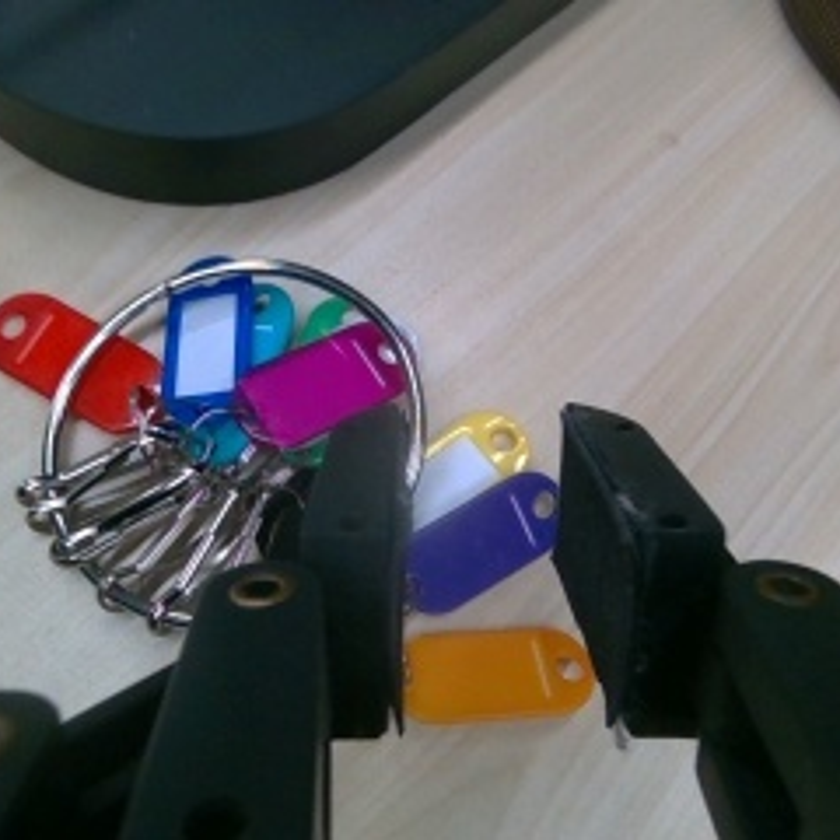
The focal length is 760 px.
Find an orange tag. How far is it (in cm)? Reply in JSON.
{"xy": [484, 673], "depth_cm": 16.9}
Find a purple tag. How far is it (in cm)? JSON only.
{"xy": [488, 537], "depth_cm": 18.0}
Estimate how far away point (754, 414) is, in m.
0.211
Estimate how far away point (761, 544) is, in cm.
20.0
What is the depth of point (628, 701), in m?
0.080
